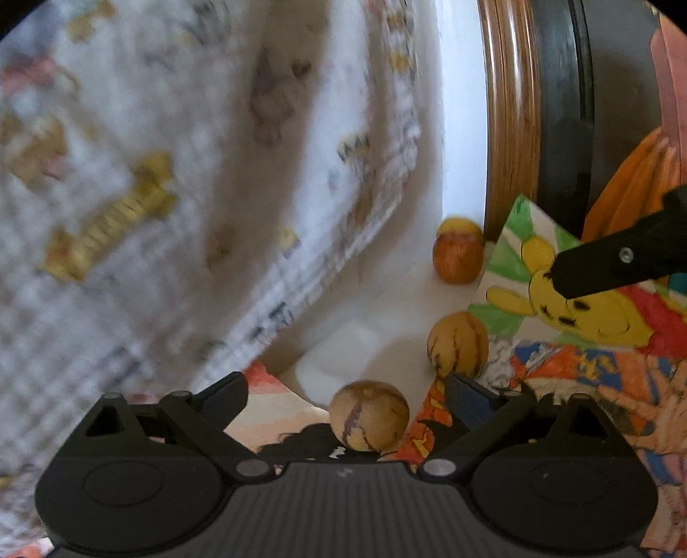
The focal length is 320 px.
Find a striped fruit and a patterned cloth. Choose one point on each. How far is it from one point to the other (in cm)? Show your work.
Striped fruit: at (369, 415), depth ≈ 17.7 cm
Patterned cloth: at (171, 172), depth ≈ 11.5 cm
Offset in the image plane ≈ 15.2 cm
Depth offset = 17.7 − 11.5 = 6.2 cm
Distance = √(offset in the image plane² + depth offset²) = √(15.2² + 6.2²) = 16.4 cm
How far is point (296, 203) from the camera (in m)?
0.201
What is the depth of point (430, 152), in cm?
38.8
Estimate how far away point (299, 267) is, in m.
0.213
